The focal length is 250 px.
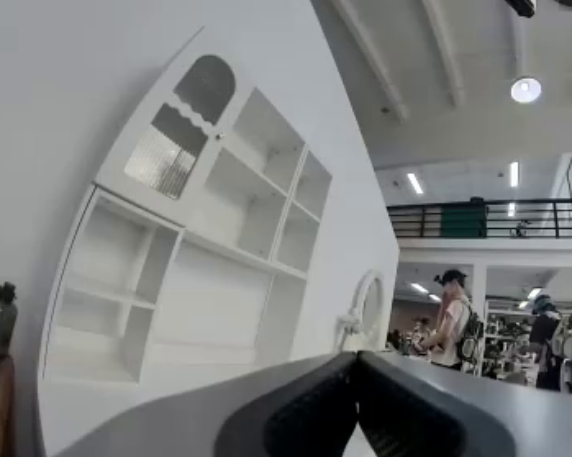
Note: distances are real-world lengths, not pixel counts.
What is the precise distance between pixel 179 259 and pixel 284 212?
0.502 metres

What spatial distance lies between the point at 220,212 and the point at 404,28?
5.170 m

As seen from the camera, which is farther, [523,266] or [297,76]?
[523,266]

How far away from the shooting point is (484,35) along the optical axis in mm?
3008

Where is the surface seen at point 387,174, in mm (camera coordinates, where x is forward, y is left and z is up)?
(5980, -2600, 1447)

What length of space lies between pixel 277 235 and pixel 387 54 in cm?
530.9

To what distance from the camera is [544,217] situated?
2957mm

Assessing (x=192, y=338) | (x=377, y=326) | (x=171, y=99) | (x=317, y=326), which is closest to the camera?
(x=171, y=99)

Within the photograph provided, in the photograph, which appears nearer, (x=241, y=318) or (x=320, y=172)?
(x=241, y=318)

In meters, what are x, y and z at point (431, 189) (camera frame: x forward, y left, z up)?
(5.657, -3.758, 1.071)

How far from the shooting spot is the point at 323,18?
156.33 inches

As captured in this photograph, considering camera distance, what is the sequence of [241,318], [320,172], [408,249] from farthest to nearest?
[408,249], [320,172], [241,318]

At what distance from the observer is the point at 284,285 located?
1.355 metres

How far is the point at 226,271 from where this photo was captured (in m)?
1.238

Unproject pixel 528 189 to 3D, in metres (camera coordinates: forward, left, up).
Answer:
(4.250, -5.936, 1.057)

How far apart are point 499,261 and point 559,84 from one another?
4.177m

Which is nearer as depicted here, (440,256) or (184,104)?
(184,104)

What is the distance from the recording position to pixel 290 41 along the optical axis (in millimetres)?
1491

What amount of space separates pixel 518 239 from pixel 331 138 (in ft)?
12.458

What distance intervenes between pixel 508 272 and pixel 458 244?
1205 millimetres

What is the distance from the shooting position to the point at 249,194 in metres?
1.259

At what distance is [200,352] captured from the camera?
3.513ft

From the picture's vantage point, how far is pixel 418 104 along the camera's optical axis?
494.9cm
